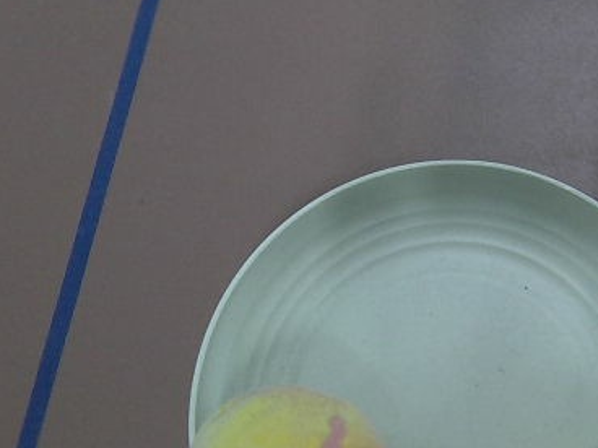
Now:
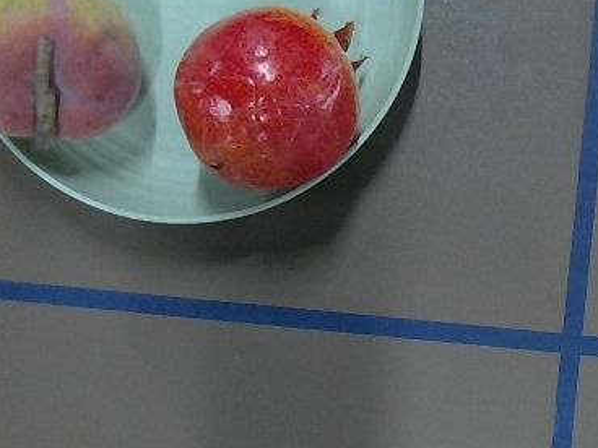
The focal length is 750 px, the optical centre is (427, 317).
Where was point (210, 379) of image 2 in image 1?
out of view
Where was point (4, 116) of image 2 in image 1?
out of view
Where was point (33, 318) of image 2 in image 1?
out of view
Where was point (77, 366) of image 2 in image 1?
out of view
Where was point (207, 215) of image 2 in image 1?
out of view
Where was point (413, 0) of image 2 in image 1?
out of view
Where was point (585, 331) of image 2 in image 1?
out of view
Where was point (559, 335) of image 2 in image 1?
out of view
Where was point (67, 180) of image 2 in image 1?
out of view
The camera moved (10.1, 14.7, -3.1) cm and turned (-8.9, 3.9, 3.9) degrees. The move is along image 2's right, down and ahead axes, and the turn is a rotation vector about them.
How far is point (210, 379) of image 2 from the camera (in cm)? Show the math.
Same point in image 1: out of view, so can't triangulate
Estimated depth: about 38.4 cm
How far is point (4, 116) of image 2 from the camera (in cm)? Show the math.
Same point in image 1: out of view, so can't triangulate
Estimated depth: about 32.5 cm
